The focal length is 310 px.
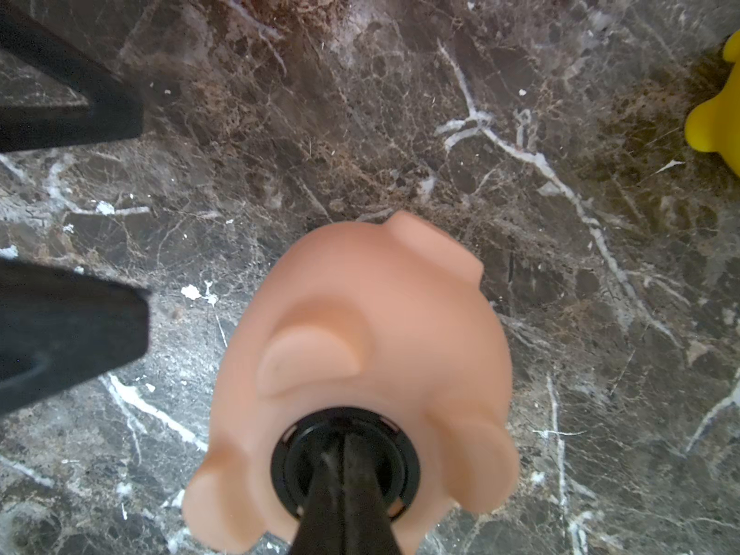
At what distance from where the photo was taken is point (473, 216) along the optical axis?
0.191 meters

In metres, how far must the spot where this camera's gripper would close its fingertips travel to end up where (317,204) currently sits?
0.124

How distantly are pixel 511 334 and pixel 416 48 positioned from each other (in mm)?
167

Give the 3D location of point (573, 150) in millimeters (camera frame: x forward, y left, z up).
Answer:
(198, -121, 71)

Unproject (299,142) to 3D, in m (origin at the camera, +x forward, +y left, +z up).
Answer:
(0.175, 0.041, 0.072)

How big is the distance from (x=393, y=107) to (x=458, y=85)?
0.040m

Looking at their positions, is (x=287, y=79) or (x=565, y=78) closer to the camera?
(x=287, y=79)

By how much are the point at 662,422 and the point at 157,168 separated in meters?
0.342

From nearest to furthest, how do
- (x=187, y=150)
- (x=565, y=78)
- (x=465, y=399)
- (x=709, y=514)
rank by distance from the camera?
(x=465, y=399)
(x=187, y=150)
(x=565, y=78)
(x=709, y=514)

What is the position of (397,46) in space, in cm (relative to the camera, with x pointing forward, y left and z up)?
(17.9, -1.5, 12.4)

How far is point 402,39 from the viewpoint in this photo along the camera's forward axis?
0.179 meters

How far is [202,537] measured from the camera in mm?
89

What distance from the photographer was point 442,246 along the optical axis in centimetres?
10.7

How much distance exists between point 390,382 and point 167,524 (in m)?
0.194

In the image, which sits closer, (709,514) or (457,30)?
(457,30)

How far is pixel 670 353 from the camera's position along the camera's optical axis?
21.4cm

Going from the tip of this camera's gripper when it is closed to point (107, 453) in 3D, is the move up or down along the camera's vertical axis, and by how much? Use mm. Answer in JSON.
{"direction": "down", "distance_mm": 47}

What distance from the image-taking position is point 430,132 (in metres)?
0.185

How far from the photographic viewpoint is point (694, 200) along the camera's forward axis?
0.210 m

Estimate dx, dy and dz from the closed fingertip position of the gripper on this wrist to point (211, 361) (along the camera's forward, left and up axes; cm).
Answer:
(8.0, 8.6, 0.4)

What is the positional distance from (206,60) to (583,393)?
0.957ft

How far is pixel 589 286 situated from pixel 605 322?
0.079ft

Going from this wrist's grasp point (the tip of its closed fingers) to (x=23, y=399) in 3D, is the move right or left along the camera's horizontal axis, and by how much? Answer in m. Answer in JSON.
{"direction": "left", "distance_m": 0.053}

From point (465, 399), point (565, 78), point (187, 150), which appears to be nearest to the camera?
point (465, 399)

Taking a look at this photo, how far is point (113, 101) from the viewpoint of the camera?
95 millimetres

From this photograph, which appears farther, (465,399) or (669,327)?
(669,327)

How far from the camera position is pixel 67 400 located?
0.542 feet
